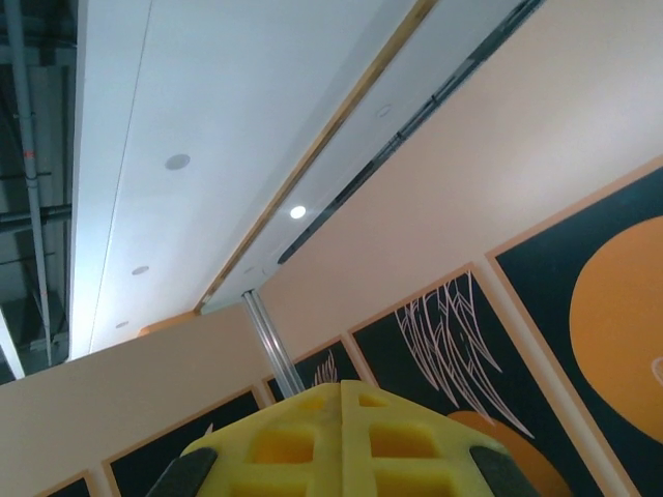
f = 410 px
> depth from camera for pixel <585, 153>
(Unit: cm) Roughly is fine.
about 44 centimeters
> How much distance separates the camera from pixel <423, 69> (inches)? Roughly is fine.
about 106 inches
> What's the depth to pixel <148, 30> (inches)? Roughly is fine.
about 58 inches
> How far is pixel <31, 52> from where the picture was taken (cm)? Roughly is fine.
about 172 centimeters
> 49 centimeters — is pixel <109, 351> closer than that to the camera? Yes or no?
no
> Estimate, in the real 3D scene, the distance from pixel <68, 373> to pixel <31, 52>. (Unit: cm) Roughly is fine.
about 163 centimeters
